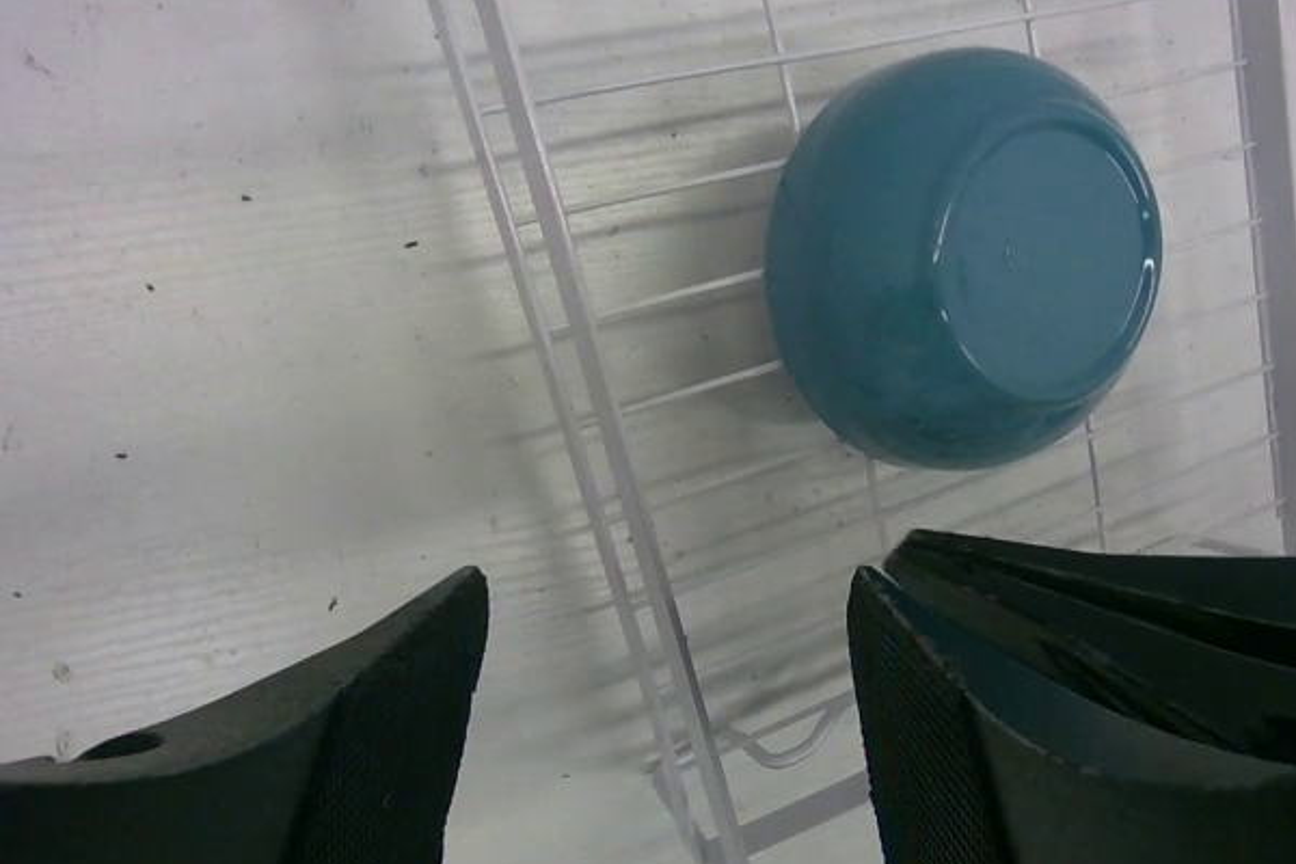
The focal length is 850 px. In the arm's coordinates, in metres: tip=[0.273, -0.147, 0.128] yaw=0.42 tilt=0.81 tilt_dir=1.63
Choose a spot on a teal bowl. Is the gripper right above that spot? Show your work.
Teal bowl: at (962, 255)
Where the gripper would land: (536, 527)
Error right in the image: about 0.085 m
Error up in the image: about 0.074 m
Image right, in the arm's axes = (cos(yaw), sin(yaw)) = (cos(0.42), sin(0.42)) = (0.913, 0.408)
Image up, in the arm's axes = (-sin(yaw), cos(yaw)) = (-0.408, 0.913)
Move = error right * image right + error up * image up = 0.085 * (0.913, 0.408) + 0.074 * (-0.408, 0.913) = (0.047, 0.102) m
Target = tip + move = (0.273, -0.147) + (0.047, 0.102) = (0.320, -0.045) m
Distance to move = sqrt(0.047^2 + 0.102^2) = 0.112 m
Lined up (within 0.02 m)? 0.112 >= 0.02, so no
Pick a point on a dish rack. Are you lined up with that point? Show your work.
Dish rack: at (575, 372)
Where the gripper would land: (536, 527)
Error right in the image: about 0.011 m
Error up in the image: about 0.047 m
Image right, in the arm's axes = (cos(yaw), sin(yaw)) = (cos(0.42), sin(0.42)) = (0.913, 0.408)
Image up, in the arm's axes = (-sin(yaw), cos(yaw)) = (-0.408, 0.913)
Move = error right * image right + error up * image up = 0.011 * (0.913, 0.408) + 0.047 * (-0.408, 0.913) = (-0.009, 0.047) m
Target = tip + move = (0.273, -0.147) + (-0.009, 0.047) = (0.264, -0.100) m
Distance to move = sqrt((-0.009)^2 + 0.047^2) = 0.048 m
Lined up (within 0.02 m)? 0.048 >= 0.02, so no
